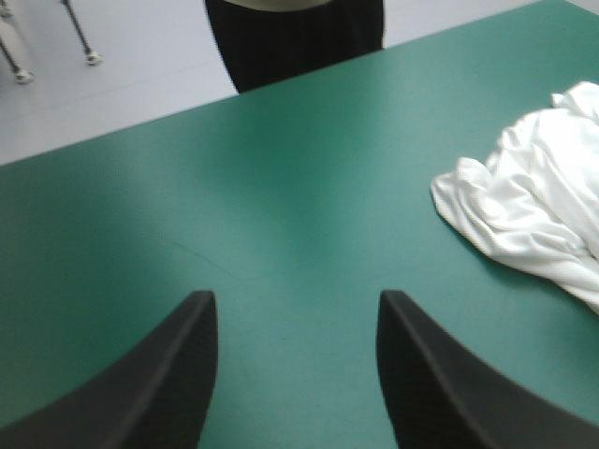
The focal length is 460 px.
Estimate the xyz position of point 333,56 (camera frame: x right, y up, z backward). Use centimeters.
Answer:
(7.9, 30.2, -96.4)

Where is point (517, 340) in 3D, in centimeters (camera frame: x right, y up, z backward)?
(18.3, -11.6, -38.8)

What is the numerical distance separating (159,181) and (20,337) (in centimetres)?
22.2

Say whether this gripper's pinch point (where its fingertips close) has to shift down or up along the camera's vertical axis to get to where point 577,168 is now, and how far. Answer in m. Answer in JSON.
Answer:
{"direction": "up", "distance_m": 0.065}

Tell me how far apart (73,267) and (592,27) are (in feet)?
2.723

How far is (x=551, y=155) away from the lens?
1.608ft

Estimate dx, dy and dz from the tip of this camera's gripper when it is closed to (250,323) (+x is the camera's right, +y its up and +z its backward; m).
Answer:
(-0.043, -0.079, -0.301)

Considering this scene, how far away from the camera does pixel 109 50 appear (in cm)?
264.7

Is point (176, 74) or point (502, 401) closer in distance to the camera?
point (502, 401)

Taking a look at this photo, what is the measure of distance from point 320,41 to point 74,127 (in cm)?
161.7

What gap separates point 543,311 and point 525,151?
0.190 metres

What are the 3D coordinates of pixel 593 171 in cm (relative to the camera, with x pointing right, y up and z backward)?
(29.6, 3.0, -46.5)

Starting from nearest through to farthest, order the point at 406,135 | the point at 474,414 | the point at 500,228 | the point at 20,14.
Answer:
1. the point at 474,414
2. the point at 500,228
3. the point at 406,135
4. the point at 20,14

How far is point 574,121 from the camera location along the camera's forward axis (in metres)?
0.523

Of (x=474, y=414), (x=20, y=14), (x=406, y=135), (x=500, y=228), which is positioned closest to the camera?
(x=474, y=414)

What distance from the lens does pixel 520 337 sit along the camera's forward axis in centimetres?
39.0

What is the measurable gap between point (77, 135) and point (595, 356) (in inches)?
85.02

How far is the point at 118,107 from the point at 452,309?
7.029 feet

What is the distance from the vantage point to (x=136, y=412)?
67mm

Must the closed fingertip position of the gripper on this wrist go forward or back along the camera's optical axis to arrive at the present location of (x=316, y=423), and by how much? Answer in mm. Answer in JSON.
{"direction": "forward", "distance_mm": 235}

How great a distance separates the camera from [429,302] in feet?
1.377

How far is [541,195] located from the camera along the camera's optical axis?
47.0 cm

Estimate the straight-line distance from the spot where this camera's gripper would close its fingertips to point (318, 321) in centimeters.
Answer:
30.6

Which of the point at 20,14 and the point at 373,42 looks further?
the point at 20,14

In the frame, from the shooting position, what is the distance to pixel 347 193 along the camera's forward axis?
0.529m

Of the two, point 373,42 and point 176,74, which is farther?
point 176,74

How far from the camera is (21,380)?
0.402m
